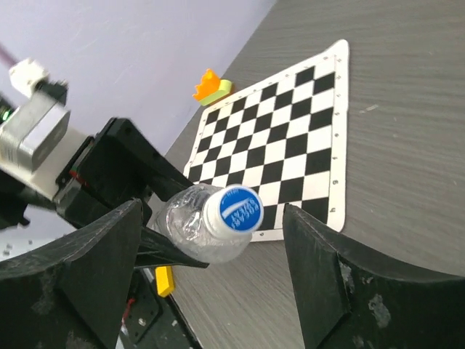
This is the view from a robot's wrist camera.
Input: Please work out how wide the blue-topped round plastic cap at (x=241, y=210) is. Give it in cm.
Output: around 2.8 centimetres
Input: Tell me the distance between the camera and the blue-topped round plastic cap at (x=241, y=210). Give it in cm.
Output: around 19.4 centimetres
